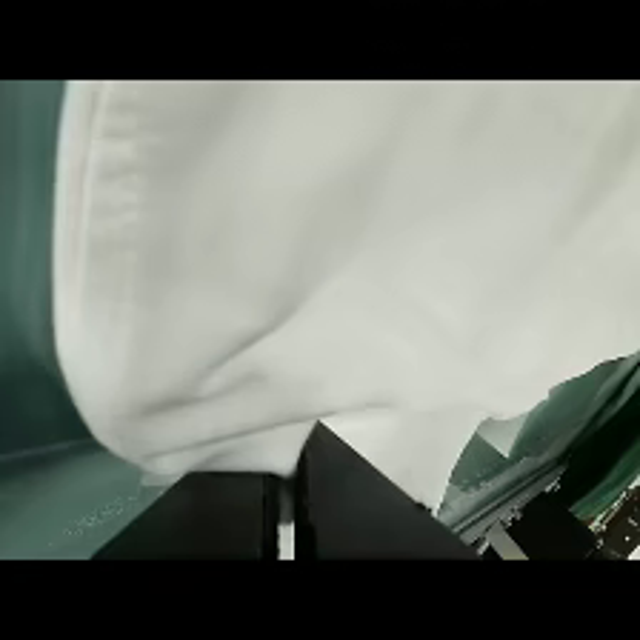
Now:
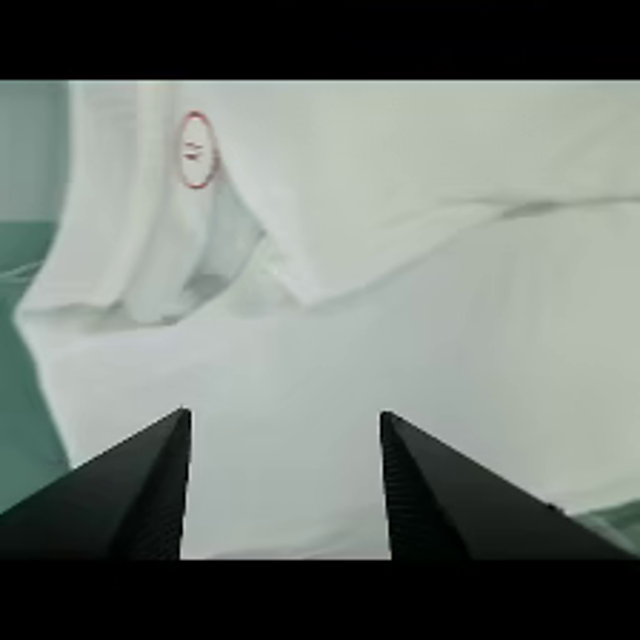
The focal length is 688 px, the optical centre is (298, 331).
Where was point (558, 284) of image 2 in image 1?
out of view
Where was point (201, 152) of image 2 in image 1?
out of view
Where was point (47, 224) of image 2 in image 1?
out of view
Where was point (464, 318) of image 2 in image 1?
[564, 171]
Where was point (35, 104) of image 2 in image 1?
out of view
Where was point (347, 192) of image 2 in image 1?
out of view
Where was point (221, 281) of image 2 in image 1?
out of view
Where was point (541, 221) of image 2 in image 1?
out of view
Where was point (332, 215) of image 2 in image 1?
out of view
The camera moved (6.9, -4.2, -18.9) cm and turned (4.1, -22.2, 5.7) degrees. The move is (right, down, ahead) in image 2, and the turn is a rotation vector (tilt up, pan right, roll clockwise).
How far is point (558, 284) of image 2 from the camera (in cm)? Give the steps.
In image 1: out of view, so can't triangulate
Estimated depth ≈ 38.4 cm
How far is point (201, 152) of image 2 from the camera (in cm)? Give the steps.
In image 1: out of view, so can't triangulate
Estimated depth ≈ 24.2 cm
